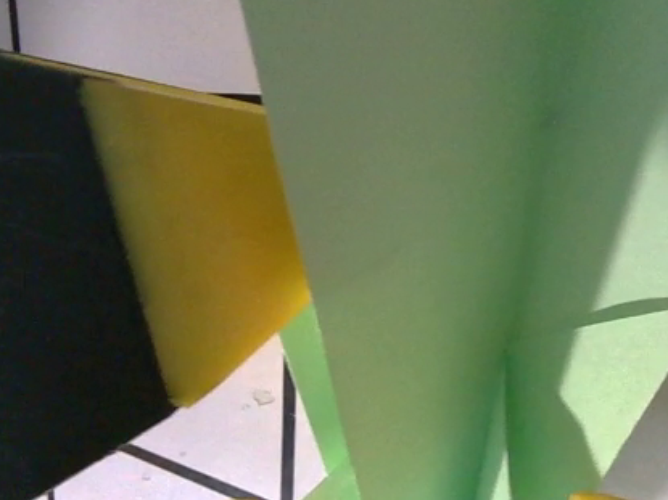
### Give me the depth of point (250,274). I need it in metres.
Approx. 0.07 metres

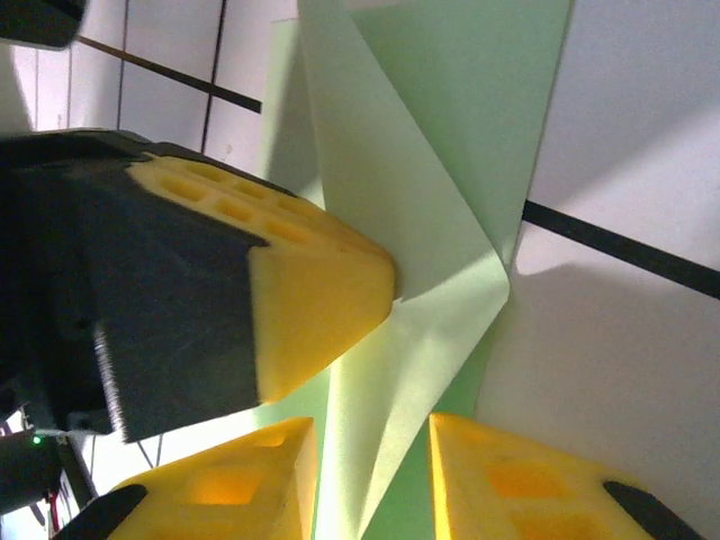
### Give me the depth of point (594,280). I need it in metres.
Approx. 0.08 metres

